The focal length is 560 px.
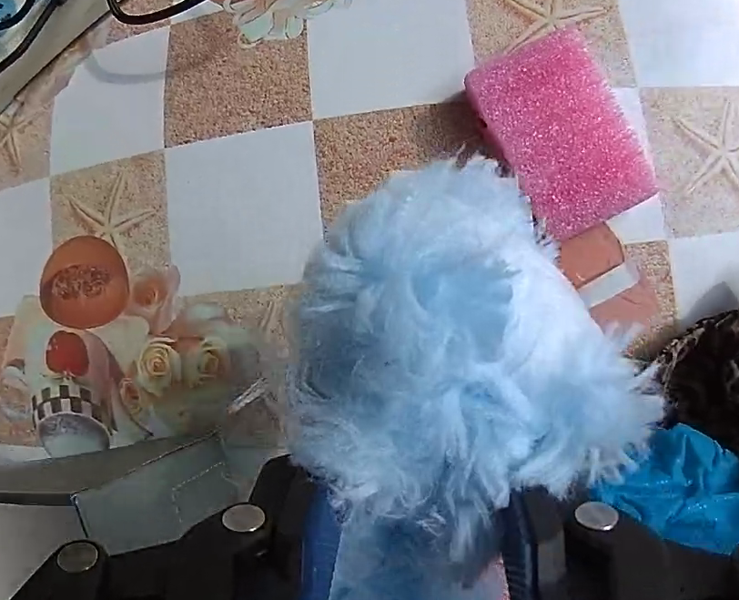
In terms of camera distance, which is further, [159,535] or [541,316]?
[159,535]

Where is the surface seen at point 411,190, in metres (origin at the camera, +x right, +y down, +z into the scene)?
(0.008, -0.020, 0.101)

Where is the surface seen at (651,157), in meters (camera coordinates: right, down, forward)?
(0.110, -0.055, 0.194)

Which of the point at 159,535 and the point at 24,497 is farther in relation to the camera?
the point at 159,535

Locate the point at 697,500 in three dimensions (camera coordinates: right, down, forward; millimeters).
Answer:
(92, 59, 132)

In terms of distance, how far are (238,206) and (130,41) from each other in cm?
10.4

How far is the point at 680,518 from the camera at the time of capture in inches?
5.18

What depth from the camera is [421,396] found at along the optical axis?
0.292ft

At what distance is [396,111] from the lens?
0.208 metres

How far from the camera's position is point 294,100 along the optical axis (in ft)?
0.702

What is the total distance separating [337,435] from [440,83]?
0.159 m

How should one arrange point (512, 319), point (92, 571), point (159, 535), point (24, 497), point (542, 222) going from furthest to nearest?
1. point (542, 222)
2. point (159, 535)
3. point (24, 497)
4. point (512, 319)
5. point (92, 571)

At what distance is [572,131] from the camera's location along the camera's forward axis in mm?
178

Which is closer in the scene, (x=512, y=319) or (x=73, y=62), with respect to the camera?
(x=512, y=319)

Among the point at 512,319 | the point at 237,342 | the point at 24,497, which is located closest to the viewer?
the point at 512,319

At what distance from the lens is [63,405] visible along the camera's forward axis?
229 millimetres

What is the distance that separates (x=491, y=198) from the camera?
4.04 inches

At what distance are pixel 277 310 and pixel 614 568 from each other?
168mm

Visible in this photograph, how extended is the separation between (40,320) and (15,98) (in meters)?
0.117

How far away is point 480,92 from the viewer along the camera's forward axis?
0.184 metres

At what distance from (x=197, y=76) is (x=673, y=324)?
22.0cm

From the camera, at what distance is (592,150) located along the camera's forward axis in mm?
177
